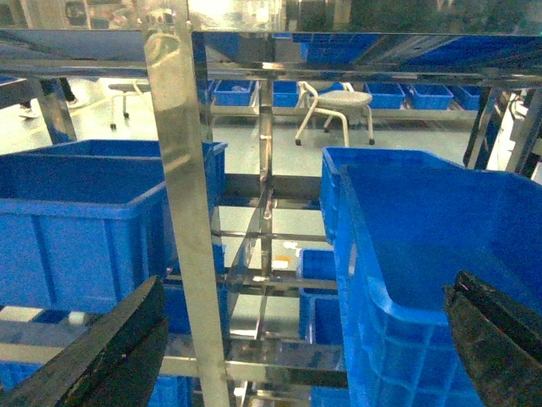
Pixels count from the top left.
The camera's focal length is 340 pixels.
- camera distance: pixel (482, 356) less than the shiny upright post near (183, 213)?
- Yes
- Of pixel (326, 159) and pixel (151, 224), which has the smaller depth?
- Pixel (151, 224)
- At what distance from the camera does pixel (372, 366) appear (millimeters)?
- 306mm
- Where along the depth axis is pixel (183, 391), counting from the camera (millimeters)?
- 675mm
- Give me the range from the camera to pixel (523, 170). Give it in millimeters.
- 971mm
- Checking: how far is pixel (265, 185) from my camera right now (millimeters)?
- 1094mm
